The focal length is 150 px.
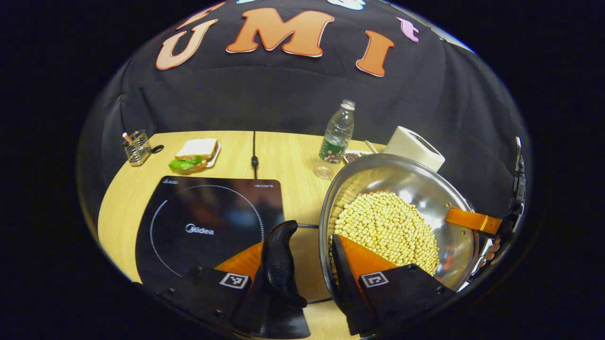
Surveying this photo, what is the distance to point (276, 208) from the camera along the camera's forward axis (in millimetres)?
257

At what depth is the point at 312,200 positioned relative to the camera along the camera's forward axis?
329 millimetres

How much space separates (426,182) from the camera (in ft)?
0.70

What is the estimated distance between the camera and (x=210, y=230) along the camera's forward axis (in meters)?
0.19

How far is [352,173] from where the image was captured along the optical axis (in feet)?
0.63

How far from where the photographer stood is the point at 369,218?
19.1 centimetres

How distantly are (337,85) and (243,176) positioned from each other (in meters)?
0.50

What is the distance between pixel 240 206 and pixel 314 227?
5.59 inches

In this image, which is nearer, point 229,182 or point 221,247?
point 221,247

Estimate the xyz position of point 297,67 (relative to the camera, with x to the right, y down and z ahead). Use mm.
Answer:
(-14, -412, 411)

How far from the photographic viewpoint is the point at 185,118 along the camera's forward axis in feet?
1.57

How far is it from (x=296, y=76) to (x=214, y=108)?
35.0cm

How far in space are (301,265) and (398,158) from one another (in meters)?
0.26

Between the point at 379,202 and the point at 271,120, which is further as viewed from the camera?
the point at 271,120

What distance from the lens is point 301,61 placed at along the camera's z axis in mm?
393

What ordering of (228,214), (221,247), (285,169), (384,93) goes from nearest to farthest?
(221,247), (228,214), (285,169), (384,93)

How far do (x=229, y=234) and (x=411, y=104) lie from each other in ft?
3.06

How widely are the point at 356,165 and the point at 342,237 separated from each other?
11.1cm

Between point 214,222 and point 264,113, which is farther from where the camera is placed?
point 264,113

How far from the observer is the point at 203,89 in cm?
41.0

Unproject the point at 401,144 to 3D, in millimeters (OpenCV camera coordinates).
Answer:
(350, -108, 438)

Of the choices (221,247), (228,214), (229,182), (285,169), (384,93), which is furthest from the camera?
(384,93)

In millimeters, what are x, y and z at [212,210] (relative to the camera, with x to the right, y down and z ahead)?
(-153, 76, 221)
